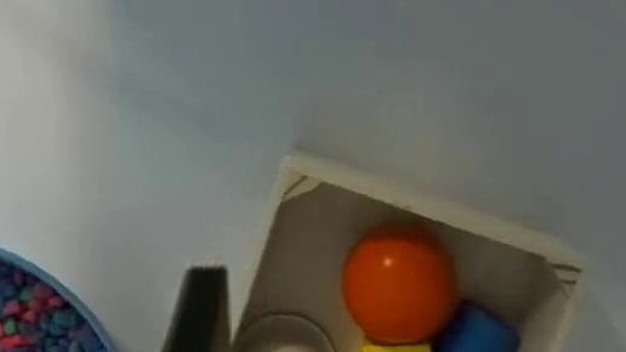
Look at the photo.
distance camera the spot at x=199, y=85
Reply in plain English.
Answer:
Roughly 16.0in.
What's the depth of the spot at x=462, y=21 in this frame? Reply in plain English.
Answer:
Roughly 15.9in.
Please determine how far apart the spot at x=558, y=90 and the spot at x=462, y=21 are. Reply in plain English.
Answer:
2.1in or so.
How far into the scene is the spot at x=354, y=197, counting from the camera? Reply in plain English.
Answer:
Around 16.1in.
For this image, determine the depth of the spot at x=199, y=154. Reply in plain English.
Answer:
Close to 16.2in.
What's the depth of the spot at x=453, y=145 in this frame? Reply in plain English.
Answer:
The spot at x=453, y=145 sits about 16.2in away.
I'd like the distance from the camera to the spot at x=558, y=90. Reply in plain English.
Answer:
About 16.0in from the camera.
